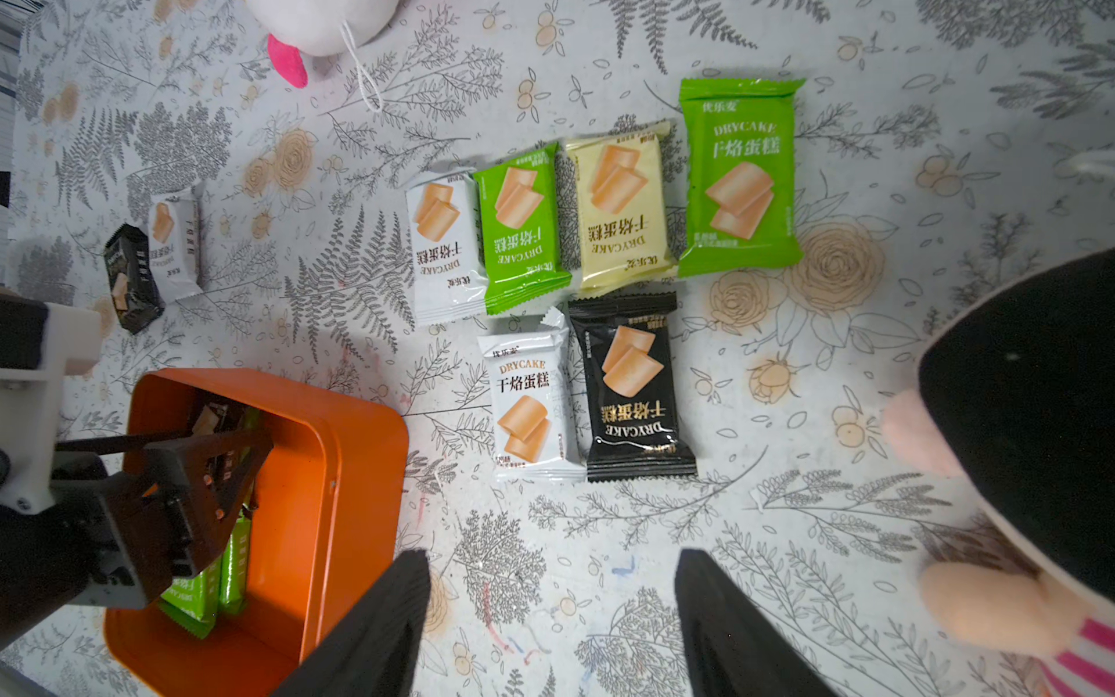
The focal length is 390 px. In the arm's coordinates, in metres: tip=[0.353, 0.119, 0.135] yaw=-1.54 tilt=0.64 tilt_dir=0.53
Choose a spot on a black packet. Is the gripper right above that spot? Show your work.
Black packet: at (636, 446)
Where the gripper would land: (626, 477)
Error right in the picture ≈ 0.005 m
Error up in the picture ≈ 0.016 m
Picture right, in the arm's axes = (cos(yaw), sin(yaw)) = (cos(-1.54), sin(-1.54)) = (0.031, -1.000)
Picture up, in the arm's axes = (-sin(yaw), cos(yaw)) = (1.000, 0.031)
Move = error right × picture right + error up × picture up = 0.005 × (0.031, -1.000) + 0.016 × (1.000, 0.031) = (0.016, -0.005) m
Target = tip + move = (0.353, 0.119) + (0.016, -0.005) = (0.369, 0.114) m
Length of the move = √(0.016² + (-0.005)²) = 0.017 m
Lined up (within 0.02 m)? 0.017 < 0.02, so yes
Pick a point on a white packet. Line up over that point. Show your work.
White packet: at (536, 434)
Where the gripper would land: (626, 477)
Error right in the picture ≈ -0.047 m
Error up in the picture ≈ 0.018 m
Picture right, in the arm's axes = (cos(yaw), sin(yaw)) = (cos(-1.54), sin(-1.54)) = (0.031, -1.000)
Picture up, in the arm's axes = (-sin(yaw), cos(yaw)) = (1.000, 0.031)
Move = error right × picture right + error up × picture up = -0.047 × (0.031, -1.000) + 0.018 × (1.000, 0.031) = (0.017, 0.048) m
Target = tip + move = (0.353, 0.119) + (0.017, 0.048) = (0.370, 0.167) m
Length of the move = √(0.017² + 0.048²) = 0.051 m
Lined up before the move (within 0.02 m)? 0.051 ≥ 0.02, so no
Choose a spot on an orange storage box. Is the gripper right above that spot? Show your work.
Orange storage box: at (331, 475)
Where the gripper would land: (626, 477)
Error right in the picture ≈ -0.148 m
Error up in the picture ≈ -0.002 m
Picture right, in the arm's axes = (cos(yaw), sin(yaw)) = (cos(-1.54), sin(-1.54)) = (0.031, -1.000)
Picture up, in the arm's axes = (-sin(yaw), cos(yaw)) = (1.000, 0.031)
Move = error right × picture right + error up × picture up = -0.148 × (0.031, -1.000) + (-0.002) × (1.000, 0.031) = (-0.007, 0.148) m
Target = tip + move = (0.353, 0.119) + (-0.007, 0.148) = (0.346, 0.267) m
Length of the move = √((-0.007)² + 0.148²) = 0.148 m
Lined up (within 0.02 m)? 0.148 ≥ 0.02, so no
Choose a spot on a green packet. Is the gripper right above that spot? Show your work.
Green packet: at (737, 112)
Where the gripper would land: (626, 477)
Error right in the picture ≈ 0.054 m
Error up in the picture ≈ 0.158 m
Picture right, in the arm's axes = (cos(yaw), sin(yaw)) = (cos(-1.54), sin(-1.54)) = (0.031, -1.000)
Picture up, in the arm's axes = (-sin(yaw), cos(yaw)) = (1.000, 0.031)
Move = error right × picture right + error up × picture up = 0.054 × (0.031, -1.000) + 0.158 × (1.000, 0.031) = (0.160, -0.049) m
Target = tip + move = (0.353, 0.119) + (0.160, -0.049) = (0.513, 0.070) m
Length of the move = √(0.160² + (-0.049)²) = 0.167 m
Lined up (within 0.02 m)? 0.167 ≥ 0.02, so no
